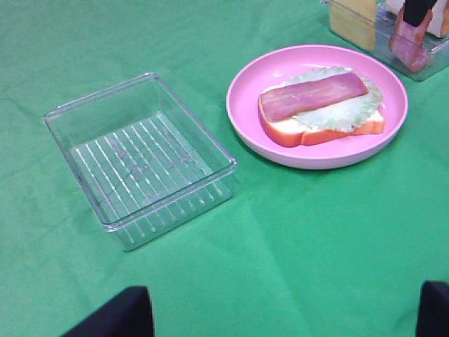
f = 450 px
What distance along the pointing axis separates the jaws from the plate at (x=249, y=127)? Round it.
Looks like 42 cm.
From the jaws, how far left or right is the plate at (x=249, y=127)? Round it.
That's 3 cm left.
